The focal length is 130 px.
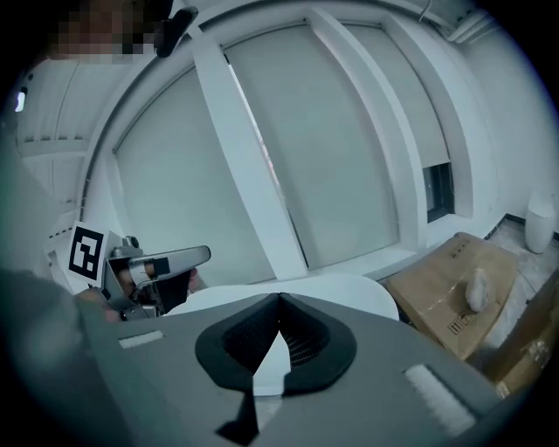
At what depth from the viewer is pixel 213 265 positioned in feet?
3.625

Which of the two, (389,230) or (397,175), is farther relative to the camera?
(389,230)

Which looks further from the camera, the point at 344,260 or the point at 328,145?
the point at 344,260

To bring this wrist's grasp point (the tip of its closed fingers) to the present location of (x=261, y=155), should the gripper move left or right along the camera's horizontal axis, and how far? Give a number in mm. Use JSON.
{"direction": "left", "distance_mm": 103}

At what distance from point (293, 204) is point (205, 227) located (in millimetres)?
732

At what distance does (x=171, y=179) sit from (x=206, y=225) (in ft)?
1.725

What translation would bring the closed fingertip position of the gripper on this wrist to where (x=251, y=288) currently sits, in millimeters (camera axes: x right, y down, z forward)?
(-212, 406, 791)

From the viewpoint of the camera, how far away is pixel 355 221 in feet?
2.989

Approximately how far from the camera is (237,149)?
680 millimetres

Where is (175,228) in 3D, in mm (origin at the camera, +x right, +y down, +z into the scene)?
(-984, 23, 1031)

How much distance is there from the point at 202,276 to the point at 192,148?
1160 millimetres

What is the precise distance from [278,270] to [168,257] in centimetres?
78.5

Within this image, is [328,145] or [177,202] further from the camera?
[177,202]

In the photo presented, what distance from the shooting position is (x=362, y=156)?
2.568 feet

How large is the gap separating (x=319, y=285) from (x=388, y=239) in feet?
2.334

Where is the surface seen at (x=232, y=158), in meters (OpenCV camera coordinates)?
(-0.282, -0.394, 0.695)

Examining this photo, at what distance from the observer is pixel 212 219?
98.2cm

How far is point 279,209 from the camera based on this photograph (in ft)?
2.495

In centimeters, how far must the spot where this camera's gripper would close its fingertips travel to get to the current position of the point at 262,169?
71.0

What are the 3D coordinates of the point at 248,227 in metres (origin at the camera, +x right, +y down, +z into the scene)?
(-0.248, 0.012, 0.983)

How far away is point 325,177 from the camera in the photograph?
847 millimetres

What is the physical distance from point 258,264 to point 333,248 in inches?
24.61

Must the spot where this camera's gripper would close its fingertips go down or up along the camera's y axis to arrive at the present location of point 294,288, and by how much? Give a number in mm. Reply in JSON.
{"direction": "down", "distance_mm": 376}

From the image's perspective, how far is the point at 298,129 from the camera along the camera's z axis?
0.771 metres

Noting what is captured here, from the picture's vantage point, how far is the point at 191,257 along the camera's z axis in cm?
16.2
